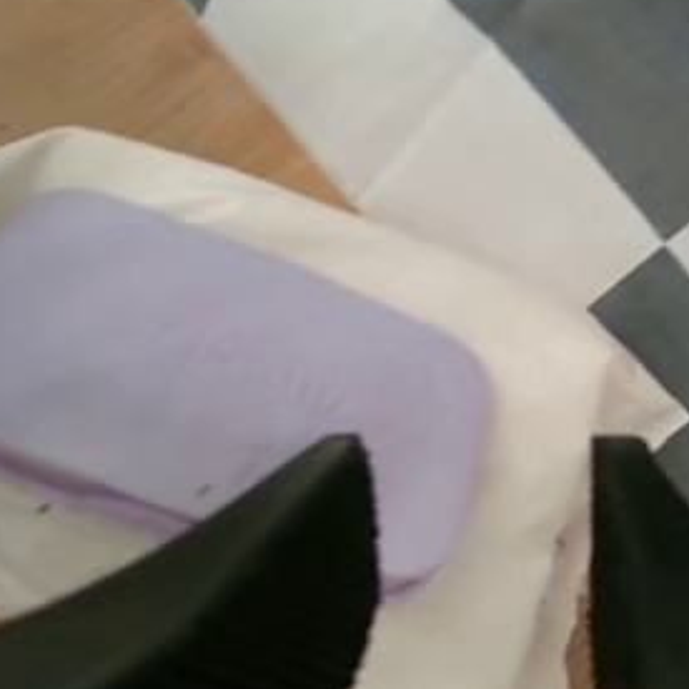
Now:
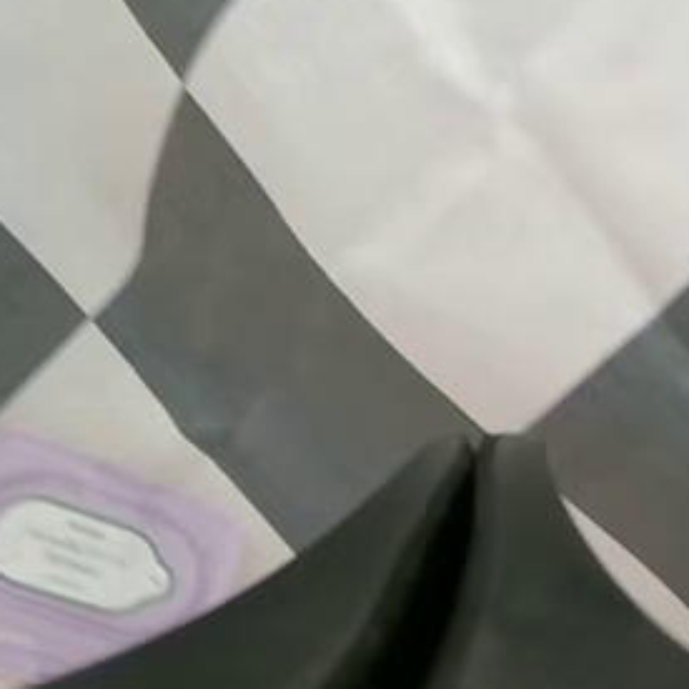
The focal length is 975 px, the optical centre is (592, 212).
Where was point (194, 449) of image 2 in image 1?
[466, 25]
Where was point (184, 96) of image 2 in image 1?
out of view
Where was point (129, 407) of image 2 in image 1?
out of view
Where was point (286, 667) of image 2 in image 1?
on the gripper
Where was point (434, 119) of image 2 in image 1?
out of view
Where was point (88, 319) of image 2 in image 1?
out of view
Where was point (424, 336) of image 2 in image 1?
out of view
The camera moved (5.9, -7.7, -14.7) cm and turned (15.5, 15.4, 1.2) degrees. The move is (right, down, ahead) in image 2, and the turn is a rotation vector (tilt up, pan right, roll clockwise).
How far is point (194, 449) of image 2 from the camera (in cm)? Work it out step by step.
Same point in image 1: (466, 25)
Lens distortion: small
Without the rotation = (466, 25) rotated by (-15.5, -15.4, -1.2) degrees = (184, 295)
Parallax in y = 295 − 449 = -154 px
Pixels from centre = 295 − 212 = 83 px
Depth = (focal length × move down − pixels from centre × move ahead) ÷ parallax = (975 × (-7.7) − 83 × (-14.7)) ÷ (-154) = (-7507.5 − (-1220.1)) ÷ (-154) = -6287.4 ÷ (-154) = 40.8 cm
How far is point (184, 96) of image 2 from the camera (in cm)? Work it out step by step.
Same point in image 1: out of view, so can't triangulate
Estimated depth ≈ 33.7 cm
